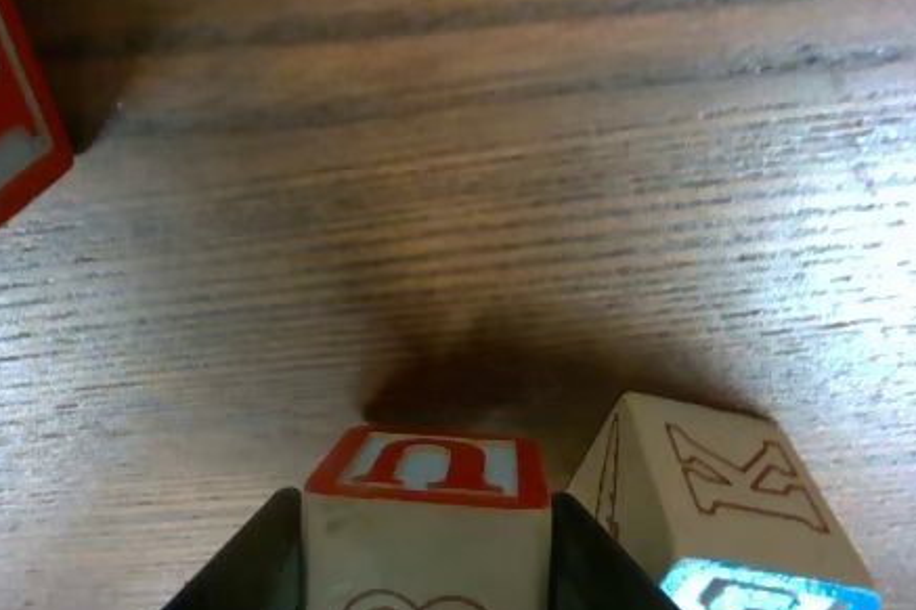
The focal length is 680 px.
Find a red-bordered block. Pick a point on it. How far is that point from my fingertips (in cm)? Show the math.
Where the fingertips would meet: pixel (420, 526), depth: about 9.5 cm
Red-bordered block: pixel (407, 466), depth: about 9.0 cm
Ahead = object depth - fingertip depth = 9.0 - 9.5 = -0.5 cm
Right of the fingertips: about -0.2 cm
Down from the fingertips: about -1.0 cm
Total distance = sqrt(ahead^2 + right^2 + down^2) = sqrt((-0.5)^2 + (-0.2)^2 + (-1.0)^2) = 1.1 cm
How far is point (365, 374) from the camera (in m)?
0.106
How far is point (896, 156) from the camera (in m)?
0.085
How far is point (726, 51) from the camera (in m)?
0.079
